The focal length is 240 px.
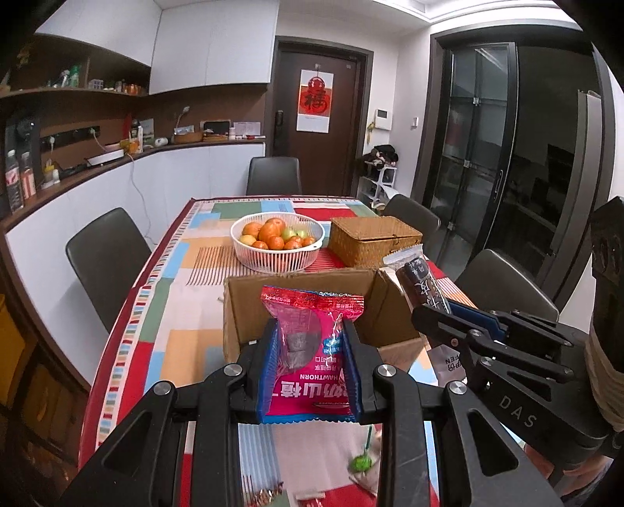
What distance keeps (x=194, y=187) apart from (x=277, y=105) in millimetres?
1131

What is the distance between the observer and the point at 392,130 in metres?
2.06

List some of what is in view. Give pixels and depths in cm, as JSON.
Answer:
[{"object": "open cardboard box", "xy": [374, 304], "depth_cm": 38.1}, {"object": "wicker box", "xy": [374, 238], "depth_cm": 60.4}, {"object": "red hawthorn snack packet", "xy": [312, 351], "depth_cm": 10.7}, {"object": "bar", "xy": [421, 280], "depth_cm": 15.4}, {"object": "green lollipop", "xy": [360, 462], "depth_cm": 22.0}]

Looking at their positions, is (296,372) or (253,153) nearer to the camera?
(296,372)

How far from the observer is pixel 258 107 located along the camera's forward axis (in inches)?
69.87

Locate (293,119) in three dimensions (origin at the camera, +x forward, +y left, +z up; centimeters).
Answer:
(206.8, 15.8, 145.0)

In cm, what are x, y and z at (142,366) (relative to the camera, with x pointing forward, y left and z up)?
(31.6, 28.9, -17.5)

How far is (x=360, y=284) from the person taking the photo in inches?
14.59

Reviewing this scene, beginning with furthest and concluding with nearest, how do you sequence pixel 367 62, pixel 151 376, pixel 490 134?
pixel 367 62 > pixel 490 134 > pixel 151 376

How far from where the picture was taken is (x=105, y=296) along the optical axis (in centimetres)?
57.3

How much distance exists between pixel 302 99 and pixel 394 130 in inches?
38.25

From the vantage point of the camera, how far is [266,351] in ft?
0.31

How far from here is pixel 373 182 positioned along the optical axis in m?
2.13

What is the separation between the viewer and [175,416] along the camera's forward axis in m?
0.06

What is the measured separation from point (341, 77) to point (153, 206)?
2155 mm

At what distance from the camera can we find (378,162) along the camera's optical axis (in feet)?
6.67

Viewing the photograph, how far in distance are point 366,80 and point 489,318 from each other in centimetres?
252.8

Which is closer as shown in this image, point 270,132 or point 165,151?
point 165,151
